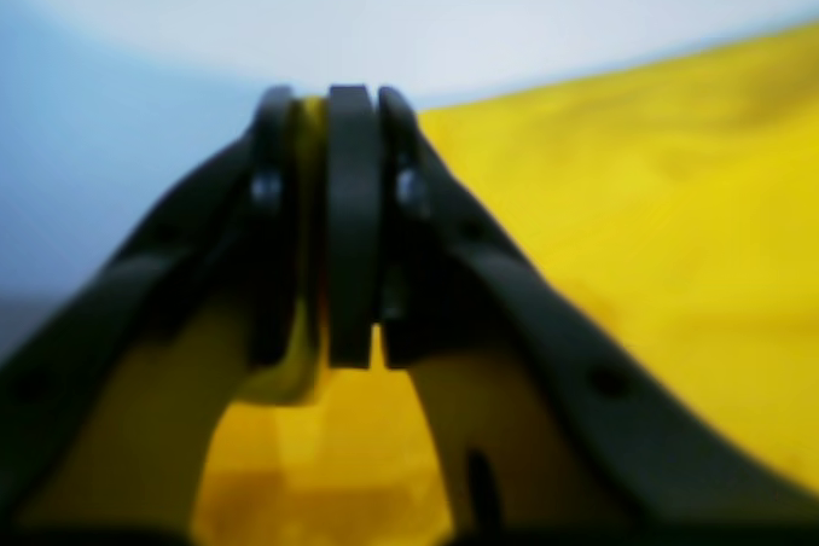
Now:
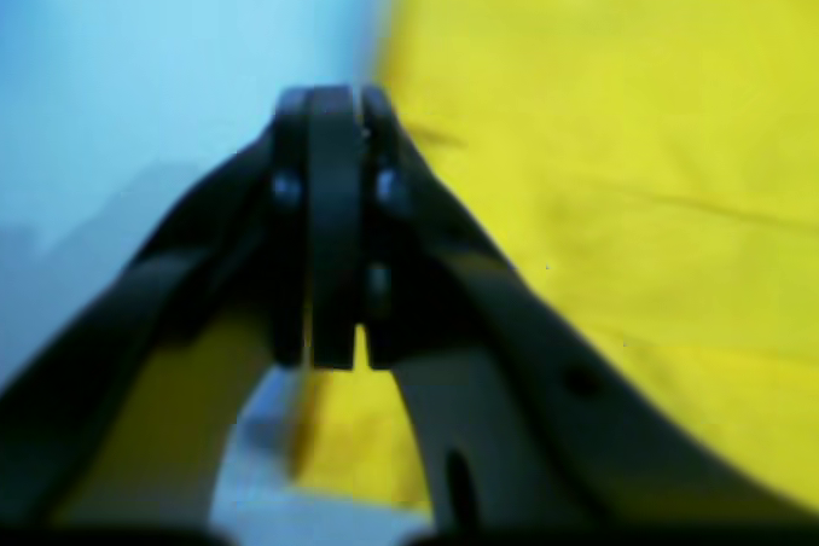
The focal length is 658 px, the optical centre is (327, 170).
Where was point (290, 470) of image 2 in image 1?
out of view
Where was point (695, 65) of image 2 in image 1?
hidden
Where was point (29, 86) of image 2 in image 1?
out of view
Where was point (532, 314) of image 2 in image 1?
on the gripper
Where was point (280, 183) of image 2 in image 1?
on the gripper
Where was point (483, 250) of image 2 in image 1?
on the gripper
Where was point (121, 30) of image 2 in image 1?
out of view
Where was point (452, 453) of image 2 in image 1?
on the gripper
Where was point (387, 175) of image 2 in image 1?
on the gripper
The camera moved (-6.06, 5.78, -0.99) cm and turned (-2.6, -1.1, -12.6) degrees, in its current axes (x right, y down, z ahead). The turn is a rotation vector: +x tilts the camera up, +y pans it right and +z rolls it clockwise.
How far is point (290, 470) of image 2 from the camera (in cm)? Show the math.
Same point in image 1: out of view, so can't triangulate
Depth ≈ 19.5 cm
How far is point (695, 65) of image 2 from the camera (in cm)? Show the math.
Same point in image 1: hidden, so can't triangulate
Depth ≈ 18.7 cm
